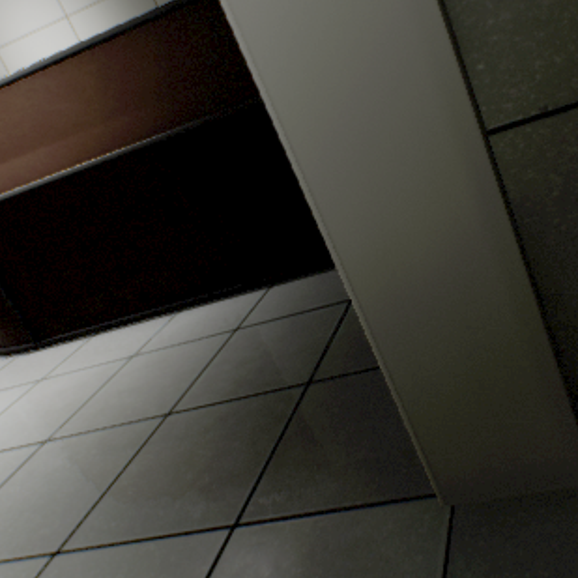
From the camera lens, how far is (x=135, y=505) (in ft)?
5.44

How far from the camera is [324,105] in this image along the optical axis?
859mm

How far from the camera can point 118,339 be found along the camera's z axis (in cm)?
299

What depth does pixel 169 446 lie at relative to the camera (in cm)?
185

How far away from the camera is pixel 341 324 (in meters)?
2.06

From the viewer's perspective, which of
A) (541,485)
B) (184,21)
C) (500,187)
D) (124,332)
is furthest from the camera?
(124,332)

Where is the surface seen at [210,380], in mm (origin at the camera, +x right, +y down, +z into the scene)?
(-237, 292, 2130)

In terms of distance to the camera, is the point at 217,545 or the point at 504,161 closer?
the point at 504,161

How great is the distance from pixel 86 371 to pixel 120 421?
2.25 ft

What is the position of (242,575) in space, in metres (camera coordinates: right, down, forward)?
(-0.07, 0.54, 1.25)

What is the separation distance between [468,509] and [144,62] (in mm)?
2087

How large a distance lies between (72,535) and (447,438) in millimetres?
1048

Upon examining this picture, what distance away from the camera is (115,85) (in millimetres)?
2554

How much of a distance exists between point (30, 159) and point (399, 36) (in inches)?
96.6

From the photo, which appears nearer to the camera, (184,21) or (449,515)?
(449,515)

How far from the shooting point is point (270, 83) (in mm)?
872

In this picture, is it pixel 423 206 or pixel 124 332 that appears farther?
pixel 124 332

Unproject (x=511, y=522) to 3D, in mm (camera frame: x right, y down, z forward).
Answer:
(390, 402, 1028)

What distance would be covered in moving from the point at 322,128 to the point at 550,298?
17.7 inches

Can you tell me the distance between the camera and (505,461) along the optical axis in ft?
3.43

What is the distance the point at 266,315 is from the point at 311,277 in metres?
0.29

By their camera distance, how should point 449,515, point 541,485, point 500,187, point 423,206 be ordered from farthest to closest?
1. point 449,515
2. point 541,485
3. point 423,206
4. point 500,187

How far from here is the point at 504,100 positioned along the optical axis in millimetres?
793
